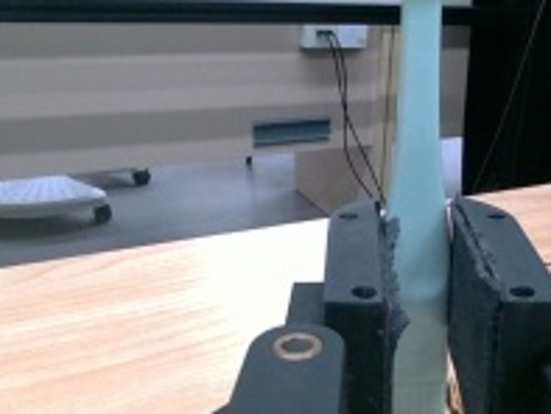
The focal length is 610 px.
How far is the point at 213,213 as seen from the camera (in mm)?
2189

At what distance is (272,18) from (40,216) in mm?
1306

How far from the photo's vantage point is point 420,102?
0.102 m

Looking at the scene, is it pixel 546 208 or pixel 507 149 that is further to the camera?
pixel 507 149

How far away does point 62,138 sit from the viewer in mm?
1487

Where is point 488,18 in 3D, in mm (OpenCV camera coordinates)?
(496, -440, 1367)

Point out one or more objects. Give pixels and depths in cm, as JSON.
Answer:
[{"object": "pale toothbrush", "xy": [420, 163], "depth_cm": 10.2}]

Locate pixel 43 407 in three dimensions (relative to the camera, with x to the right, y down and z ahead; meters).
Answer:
(-0.096, 0.084, 0.268)

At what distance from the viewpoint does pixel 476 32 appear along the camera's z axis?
58.45 inches

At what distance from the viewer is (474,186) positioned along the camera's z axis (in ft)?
5.254

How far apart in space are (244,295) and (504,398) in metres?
0.287

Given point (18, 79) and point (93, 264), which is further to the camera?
point (18, 79)

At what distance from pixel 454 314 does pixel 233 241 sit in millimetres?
340

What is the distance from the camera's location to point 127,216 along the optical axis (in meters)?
2.160

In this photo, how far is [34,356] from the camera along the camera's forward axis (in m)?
0.303

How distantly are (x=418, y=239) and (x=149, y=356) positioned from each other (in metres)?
0.226

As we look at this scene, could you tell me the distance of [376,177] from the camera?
1.745 metres

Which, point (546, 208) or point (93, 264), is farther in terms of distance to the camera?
point (546, 208)
